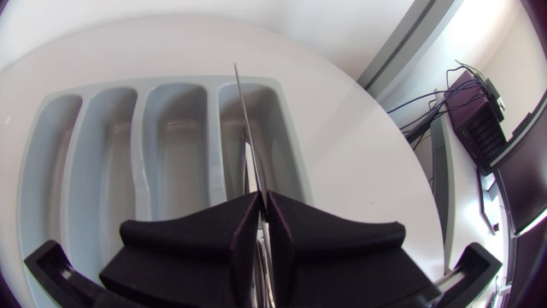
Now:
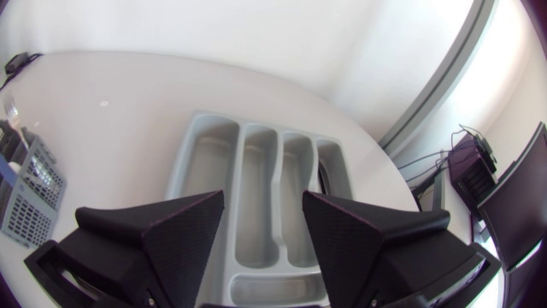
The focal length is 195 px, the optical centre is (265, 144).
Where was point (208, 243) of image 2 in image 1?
on the gripper
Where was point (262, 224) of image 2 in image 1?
hidden
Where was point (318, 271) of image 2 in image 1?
out of view
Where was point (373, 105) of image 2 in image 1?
[344, 34]
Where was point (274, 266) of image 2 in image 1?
out of view
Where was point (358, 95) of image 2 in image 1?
[320, 22]
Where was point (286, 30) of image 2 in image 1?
out of view
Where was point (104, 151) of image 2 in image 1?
out of view
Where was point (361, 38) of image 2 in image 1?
out of view
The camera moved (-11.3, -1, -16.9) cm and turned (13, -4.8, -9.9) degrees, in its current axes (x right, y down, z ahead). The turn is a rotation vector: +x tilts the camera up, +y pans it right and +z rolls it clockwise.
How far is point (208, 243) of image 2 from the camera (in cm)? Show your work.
In image 1: it moves with the camera, so can't triangulate
Depth ≈ 9.0 cm
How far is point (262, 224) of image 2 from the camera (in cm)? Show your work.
In image 1: hidden, so can't triangulate
Depth ≈ 27.0 cm
